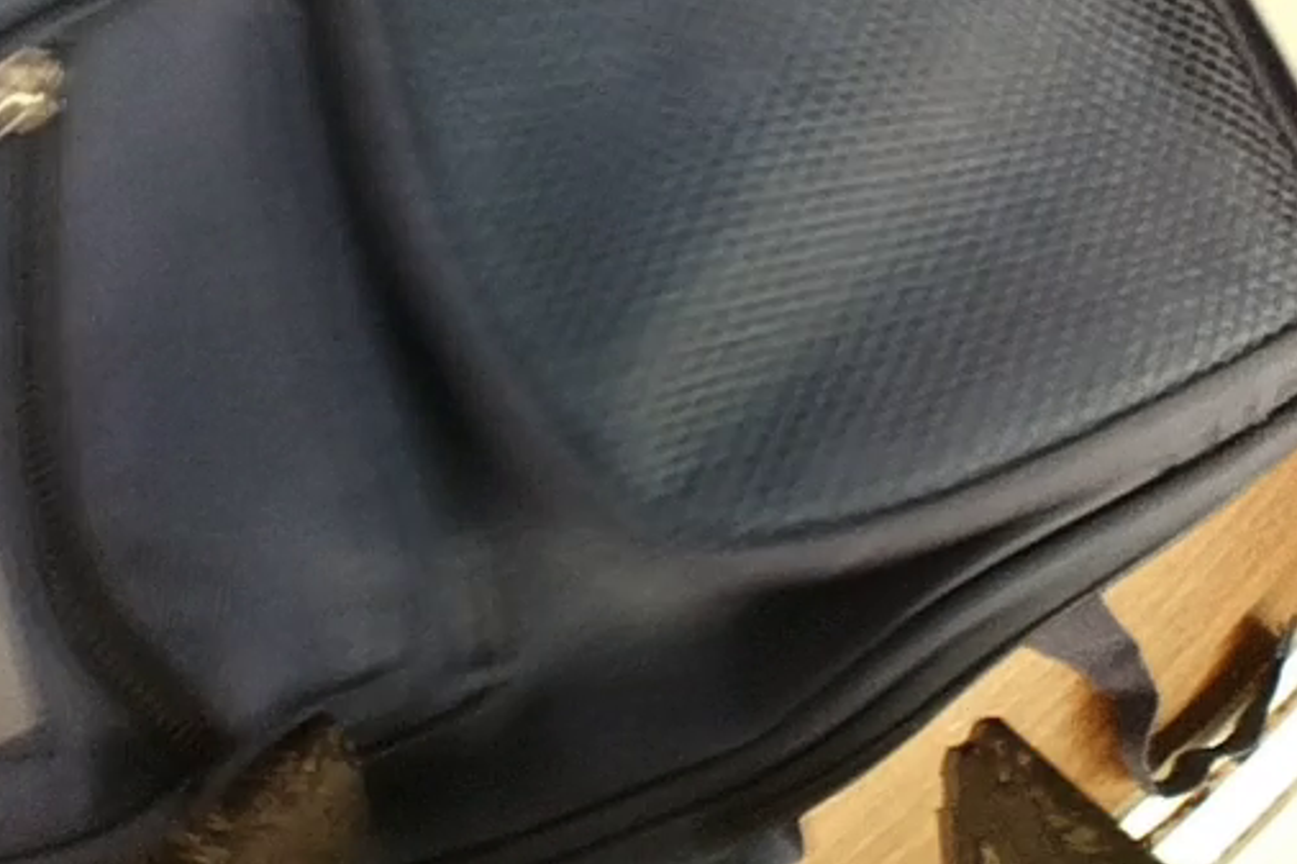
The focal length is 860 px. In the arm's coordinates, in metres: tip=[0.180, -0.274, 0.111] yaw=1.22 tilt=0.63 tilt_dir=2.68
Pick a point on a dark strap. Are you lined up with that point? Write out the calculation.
Dark strap: pixel (1085, 634)
Going straight down, the gripper lands at: (617, 641)
Offset right in the image ≈ 0.124 m
Offset up in the image ≈ -0.006 m
Image right, in the arm's axes = (cos(yaw), sin(yaw)) = (cos(1.22), sin(1.22)) = (0.344, 0.939)
Image up, in the arm's axes = (-sin(yaw), cos(yaw)) = (-0.939, 0.344)
Move = offset right × image right + offset up × image up = 0.124 × (0.344, 0.939) + (-0.006) × (-0.939, 0.344) = (0.048, 0.114) m
Goal = tip + move = (0.180, -0.274) + (0.048, 0.114) = (0.228, -0.160) m
Length of the move = √(0.048² + 0.114²) = 0.124 m
Lined up (within 0.02 m)? 0.124 ≥ 0.02, so no
